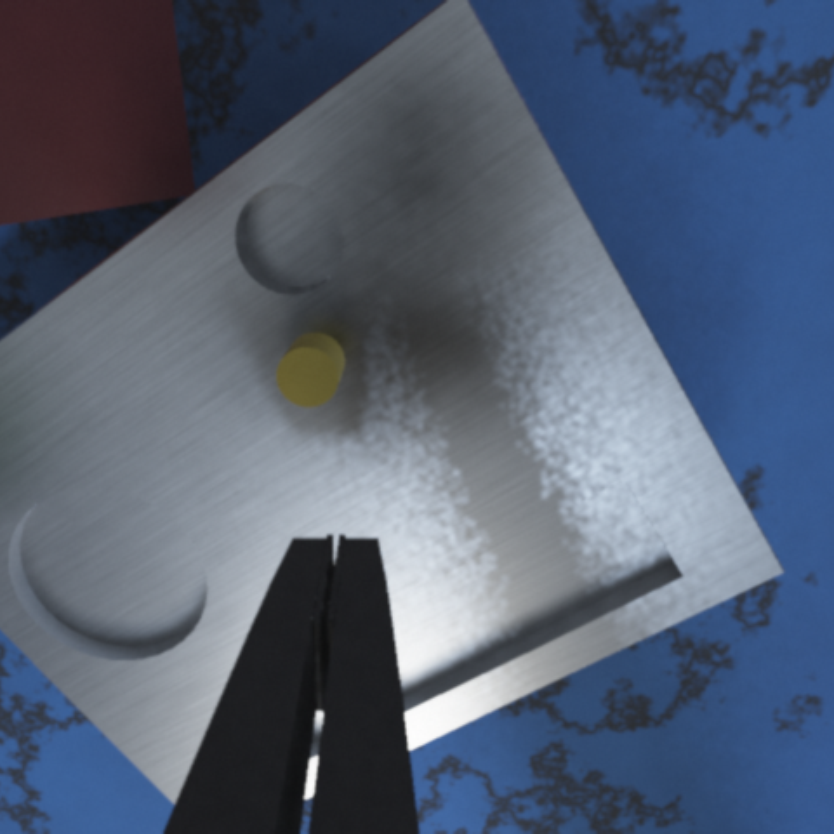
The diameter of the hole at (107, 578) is 2.0 inches.
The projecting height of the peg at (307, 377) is 0.5 inches.
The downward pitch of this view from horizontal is 70°.
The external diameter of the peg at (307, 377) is 0.5 inches.
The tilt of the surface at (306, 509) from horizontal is 0°.
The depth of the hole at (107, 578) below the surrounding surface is 0.2 inches.
